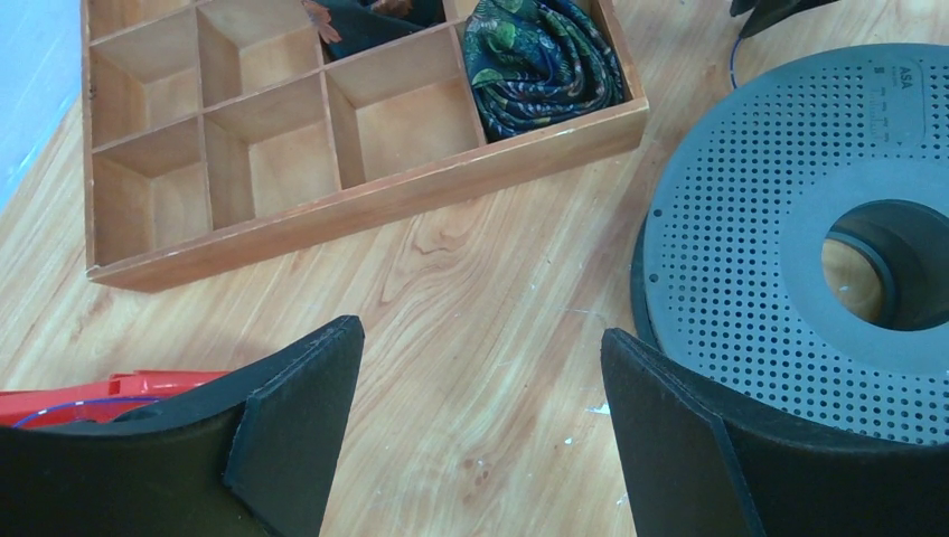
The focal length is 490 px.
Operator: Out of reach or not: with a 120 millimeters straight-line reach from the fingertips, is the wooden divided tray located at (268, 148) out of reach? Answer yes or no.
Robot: Yes.
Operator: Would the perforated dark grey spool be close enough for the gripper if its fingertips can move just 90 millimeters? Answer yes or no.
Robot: No.
